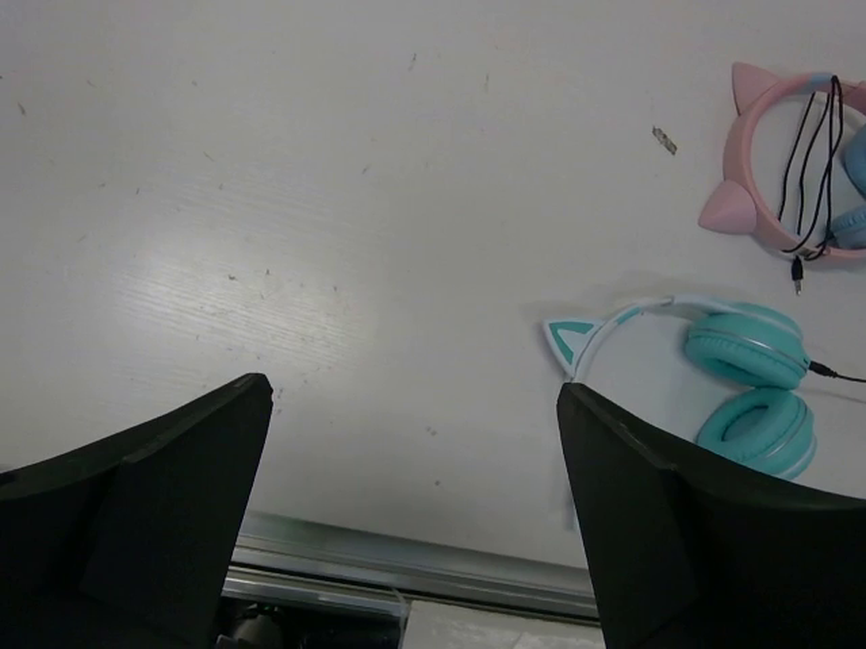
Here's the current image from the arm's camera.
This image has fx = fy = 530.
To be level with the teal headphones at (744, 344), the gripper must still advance 17.1 cm.
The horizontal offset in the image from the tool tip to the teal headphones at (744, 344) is 24.6 cm to the right.
